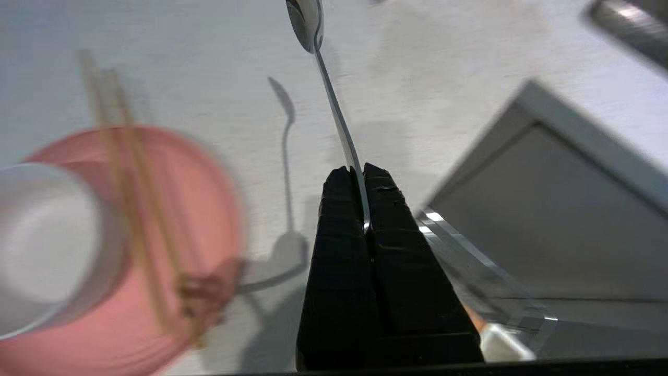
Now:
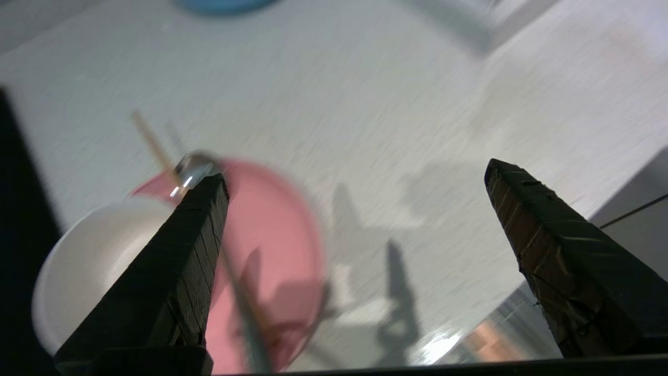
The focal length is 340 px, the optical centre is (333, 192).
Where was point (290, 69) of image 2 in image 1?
[162, 37]
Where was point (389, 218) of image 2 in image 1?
[278, 175]
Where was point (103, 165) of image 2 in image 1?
out of view
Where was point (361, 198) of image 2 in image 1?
[251, 160]
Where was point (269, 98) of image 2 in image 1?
[143, 69]
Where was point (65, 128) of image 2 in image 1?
out of view
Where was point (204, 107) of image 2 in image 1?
[65, 81]
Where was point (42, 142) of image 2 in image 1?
out of view
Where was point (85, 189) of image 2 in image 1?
out of view
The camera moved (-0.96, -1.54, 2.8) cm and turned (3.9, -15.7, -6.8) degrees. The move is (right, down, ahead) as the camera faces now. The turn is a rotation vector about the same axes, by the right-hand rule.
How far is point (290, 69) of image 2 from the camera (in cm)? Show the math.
Match in image 1: (162, 37)
Lens distortion: small
Corrected for the turn = (162, 37) rotated by (-3.9, 15.7, 6.8) degrees = (285, 64)
Shift in x = 285 - 290 = -5 px, too small to triangulate
Estimated depth ≈ 34.1 cm
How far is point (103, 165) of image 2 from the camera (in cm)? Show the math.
Match in image 1: out of view, so can't triangulate
Estimated depth ≈ 33.6 cm
